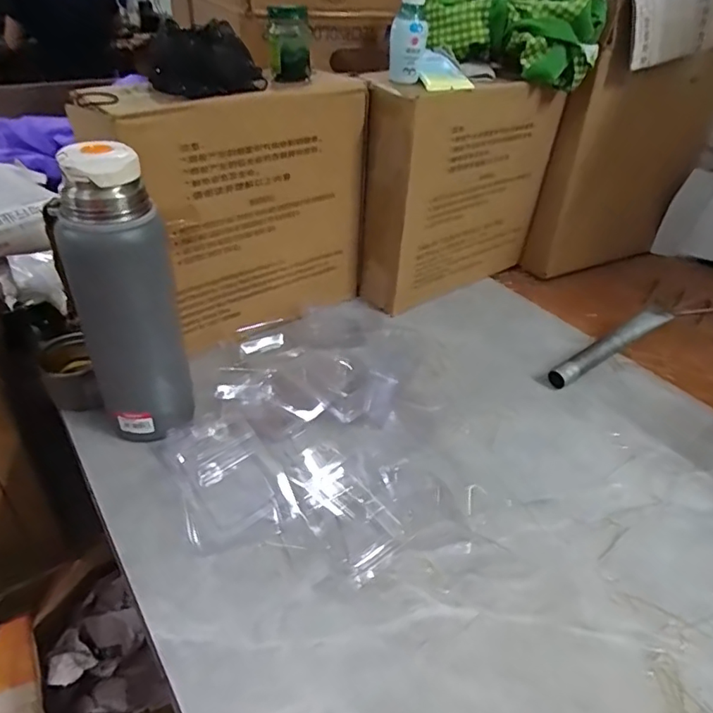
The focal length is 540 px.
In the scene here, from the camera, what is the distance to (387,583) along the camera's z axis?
1.388 feet

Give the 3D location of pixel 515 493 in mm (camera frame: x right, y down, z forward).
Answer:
(147, 126, 499)

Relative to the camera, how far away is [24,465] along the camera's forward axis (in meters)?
0.659

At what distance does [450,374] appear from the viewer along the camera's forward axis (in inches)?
24.29

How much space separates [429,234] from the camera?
27.08 inches

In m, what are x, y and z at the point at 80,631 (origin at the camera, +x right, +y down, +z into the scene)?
(-0.347, 0.346, 0.681)

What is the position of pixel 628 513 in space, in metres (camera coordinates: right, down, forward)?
(0.245, 0.141, 0.487)

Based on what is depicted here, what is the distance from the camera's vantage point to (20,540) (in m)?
0.712

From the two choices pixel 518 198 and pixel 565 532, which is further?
pixel 518 198

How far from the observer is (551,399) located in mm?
608

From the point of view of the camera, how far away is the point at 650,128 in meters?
0.791

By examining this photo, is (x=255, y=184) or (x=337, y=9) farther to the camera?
(x=337, y=9)

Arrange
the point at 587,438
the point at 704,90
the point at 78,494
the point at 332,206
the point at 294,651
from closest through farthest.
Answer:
the point at 294,651 < the point at 587,438 < the point at 332,206 < the point at 78,494 < the point at 704,90

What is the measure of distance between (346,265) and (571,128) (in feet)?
1.190

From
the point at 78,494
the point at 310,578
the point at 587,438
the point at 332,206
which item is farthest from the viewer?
the point at 78,494

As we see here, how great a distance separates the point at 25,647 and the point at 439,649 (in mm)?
531

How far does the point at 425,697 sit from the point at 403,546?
113mm

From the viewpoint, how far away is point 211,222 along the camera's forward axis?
560 millimetres

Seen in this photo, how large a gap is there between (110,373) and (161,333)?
86 mm

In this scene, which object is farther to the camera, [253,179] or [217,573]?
[253,179]

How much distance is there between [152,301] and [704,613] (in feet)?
1.661

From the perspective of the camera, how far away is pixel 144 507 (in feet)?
1.525

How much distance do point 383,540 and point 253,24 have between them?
0.656 m
